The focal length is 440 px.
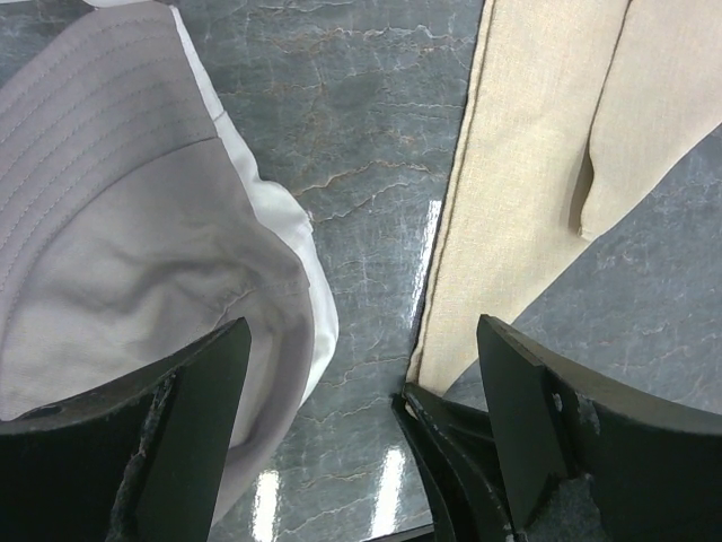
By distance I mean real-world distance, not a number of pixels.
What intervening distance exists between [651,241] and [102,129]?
0.460 m

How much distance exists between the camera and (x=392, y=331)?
0.316 meters

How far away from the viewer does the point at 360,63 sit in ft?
0.845

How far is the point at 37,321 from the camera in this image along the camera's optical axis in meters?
0.195

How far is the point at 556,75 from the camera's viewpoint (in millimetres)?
321

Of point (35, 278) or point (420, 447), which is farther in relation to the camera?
point (420, 447)

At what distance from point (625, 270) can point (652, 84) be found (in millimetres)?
165

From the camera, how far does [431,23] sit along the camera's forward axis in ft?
0.888

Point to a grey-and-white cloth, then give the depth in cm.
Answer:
(135, 213), 19.5 cm

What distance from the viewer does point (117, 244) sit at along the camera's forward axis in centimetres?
19.9

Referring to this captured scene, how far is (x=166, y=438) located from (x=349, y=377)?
22.7 cm

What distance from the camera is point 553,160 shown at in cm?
34.0

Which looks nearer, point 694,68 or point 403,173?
point 403,173

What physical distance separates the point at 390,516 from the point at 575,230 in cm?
28.2

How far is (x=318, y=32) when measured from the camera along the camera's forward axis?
0.243 metres

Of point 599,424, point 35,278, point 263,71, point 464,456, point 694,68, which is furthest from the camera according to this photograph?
point 694,68

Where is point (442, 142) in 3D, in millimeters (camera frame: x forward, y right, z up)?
(296, 51, 87)

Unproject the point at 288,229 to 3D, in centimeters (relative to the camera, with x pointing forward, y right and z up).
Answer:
(23.5, -4.2, 2.3)
